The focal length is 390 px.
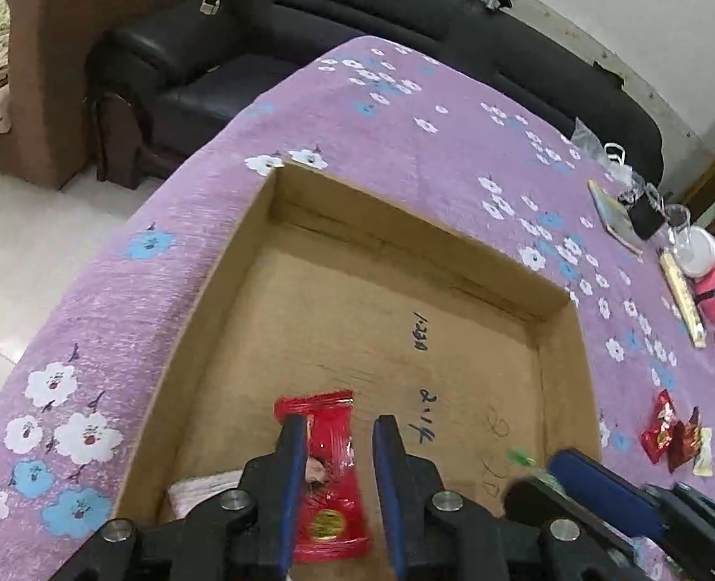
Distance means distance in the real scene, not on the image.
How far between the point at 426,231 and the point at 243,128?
151 millimetres

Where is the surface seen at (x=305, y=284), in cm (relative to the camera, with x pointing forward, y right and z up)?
(19.9, -2.7, 0.3)

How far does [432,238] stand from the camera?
216mm

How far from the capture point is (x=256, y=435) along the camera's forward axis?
0.15 m

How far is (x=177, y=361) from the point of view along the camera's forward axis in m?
0.12

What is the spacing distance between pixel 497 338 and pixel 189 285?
179 millimetres

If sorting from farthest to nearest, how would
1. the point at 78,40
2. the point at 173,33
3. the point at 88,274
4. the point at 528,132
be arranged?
the point at 173,33
the point at 78,40
the point at 528,132
the point at 88,274

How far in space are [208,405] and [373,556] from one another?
93 millimetres

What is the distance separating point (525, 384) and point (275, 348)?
0.15 meters

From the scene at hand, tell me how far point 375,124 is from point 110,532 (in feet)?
1.12

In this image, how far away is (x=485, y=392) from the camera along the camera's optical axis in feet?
0.66

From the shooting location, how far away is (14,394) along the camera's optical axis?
113mm

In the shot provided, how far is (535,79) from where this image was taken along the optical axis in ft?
3.74

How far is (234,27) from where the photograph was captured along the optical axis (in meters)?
1.07

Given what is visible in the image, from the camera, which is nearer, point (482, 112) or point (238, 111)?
point (482, 112)

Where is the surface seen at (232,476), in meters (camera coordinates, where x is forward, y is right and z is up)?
(0.128, -0.047, -0.069)

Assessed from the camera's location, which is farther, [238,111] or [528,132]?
[238,111]

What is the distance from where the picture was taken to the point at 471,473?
0.17m

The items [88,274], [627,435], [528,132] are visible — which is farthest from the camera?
[528,132]

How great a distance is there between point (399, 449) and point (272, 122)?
0.829 feet

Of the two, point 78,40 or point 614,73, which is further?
point 614,73

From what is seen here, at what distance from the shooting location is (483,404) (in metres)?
0.20

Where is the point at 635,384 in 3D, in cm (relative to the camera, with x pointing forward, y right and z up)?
(26.8, 24.4, -7.5)
